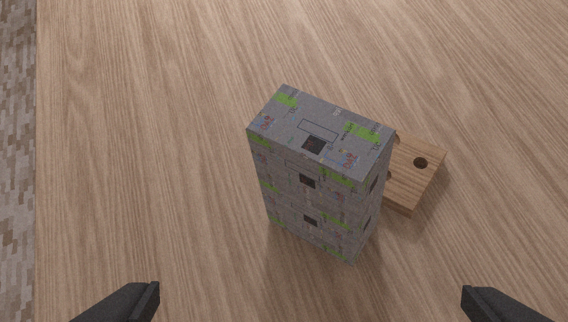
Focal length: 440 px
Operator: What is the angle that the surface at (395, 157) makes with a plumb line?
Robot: 90 deg.
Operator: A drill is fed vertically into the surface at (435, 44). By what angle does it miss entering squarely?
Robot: 0 deg.
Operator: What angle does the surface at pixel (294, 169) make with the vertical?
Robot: 0 deg.
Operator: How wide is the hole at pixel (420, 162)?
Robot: 1.3cm.
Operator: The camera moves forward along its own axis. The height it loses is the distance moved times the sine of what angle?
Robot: 56 deg.
